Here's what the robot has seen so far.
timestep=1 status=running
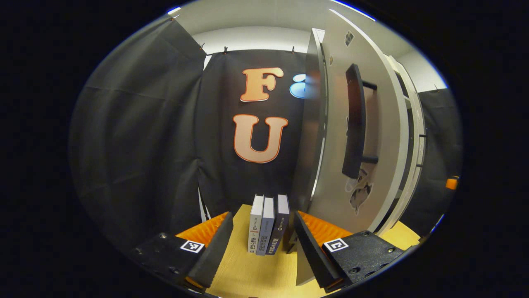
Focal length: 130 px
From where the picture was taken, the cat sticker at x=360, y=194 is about 117 mm away.
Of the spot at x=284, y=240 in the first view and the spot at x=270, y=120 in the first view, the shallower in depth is the spot at x=284, y=240 in the first view.
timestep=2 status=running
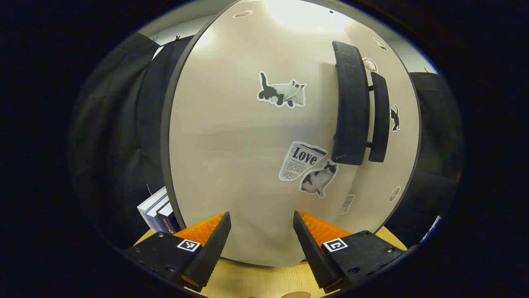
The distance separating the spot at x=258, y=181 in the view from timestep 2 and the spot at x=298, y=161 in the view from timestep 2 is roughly 59 mm.
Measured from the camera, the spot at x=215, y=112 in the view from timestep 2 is 149 mm away.
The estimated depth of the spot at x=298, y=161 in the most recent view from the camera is 158 mm.
